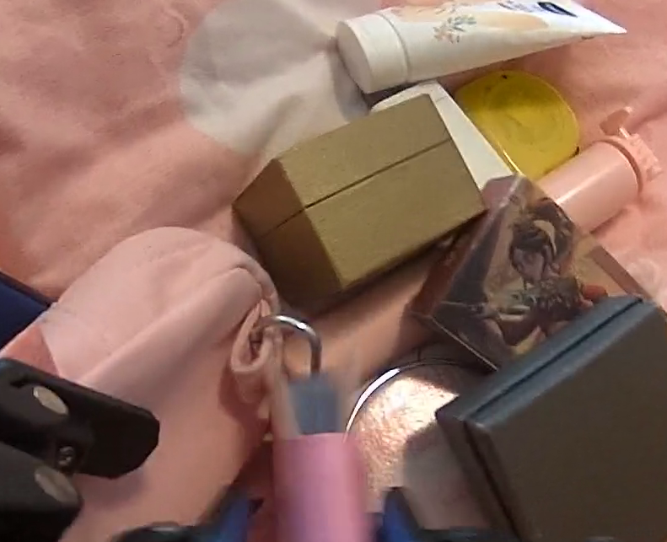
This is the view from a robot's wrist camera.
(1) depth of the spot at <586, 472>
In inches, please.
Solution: ~6.6 in
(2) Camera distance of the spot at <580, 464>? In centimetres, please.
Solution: ~16.8 cm
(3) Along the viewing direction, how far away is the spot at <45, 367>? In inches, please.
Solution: ~5.2 in
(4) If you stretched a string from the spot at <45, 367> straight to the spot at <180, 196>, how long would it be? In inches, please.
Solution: ~3.6 in
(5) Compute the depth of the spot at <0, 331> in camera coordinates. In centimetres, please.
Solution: ~14.3 cm
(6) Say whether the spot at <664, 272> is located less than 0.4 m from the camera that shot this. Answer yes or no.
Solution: Yes
